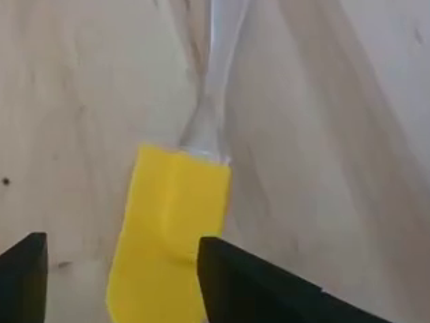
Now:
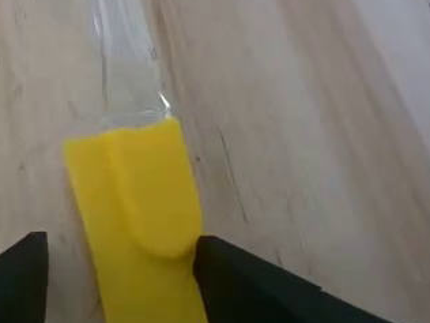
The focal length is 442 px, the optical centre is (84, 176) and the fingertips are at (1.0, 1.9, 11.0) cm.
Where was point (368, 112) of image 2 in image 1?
[367, 130]
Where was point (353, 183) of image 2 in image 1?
[356, 187]
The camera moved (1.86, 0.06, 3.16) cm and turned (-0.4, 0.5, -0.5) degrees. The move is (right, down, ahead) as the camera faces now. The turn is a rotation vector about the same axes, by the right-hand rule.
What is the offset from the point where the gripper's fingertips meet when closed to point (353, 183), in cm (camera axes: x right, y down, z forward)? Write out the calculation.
In image 1: (356, 187)
Lens distortion: small
Corrected for the turn = (356, 187) rotated by (0.4, -0.5, 0.5) degrees = (351, 186)
Disparity in y = 186 - 183 = 3 px, too small to triangulate
Depth ≈ 11.4 cm
Right of the camera = (x - centre x) × depth / focal length = (353 - 84) × 11.4 / 442 = 6.9 cm
Down from the camera = (y - centre y) × depth / focal length = (183 - 176) × 11.4 / 442 = 0.2 cm
From the fingertips = (right, down, depth) - fingertips = (6.9, 0.2, 11.4) - (1.0, 1.9, 11.0) = (5.9, -1.7, 0.4) cm
Would closing now pinch that exact spot? no
